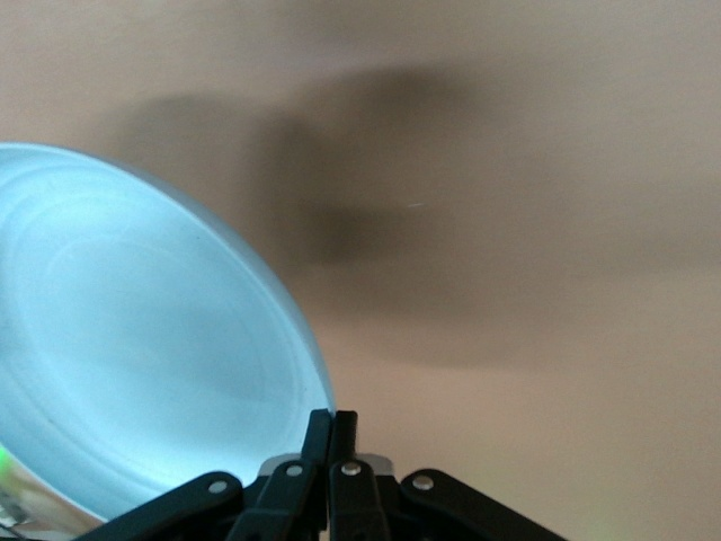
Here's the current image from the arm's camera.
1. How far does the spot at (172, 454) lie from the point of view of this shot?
8.3 inches
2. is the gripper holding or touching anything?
it seems to be gripping the edge of a light blue dish.
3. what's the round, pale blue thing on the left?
it looks like a plate or shallow bowl.
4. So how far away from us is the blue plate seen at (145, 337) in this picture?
7.6 inches
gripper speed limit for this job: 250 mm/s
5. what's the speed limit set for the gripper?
250 mm/s
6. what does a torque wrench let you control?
how tightly a bolt or nut is turned
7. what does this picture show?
a black gripper is at the rim of a light blue round dish, with a plain beige surface and soft shadows behind it.
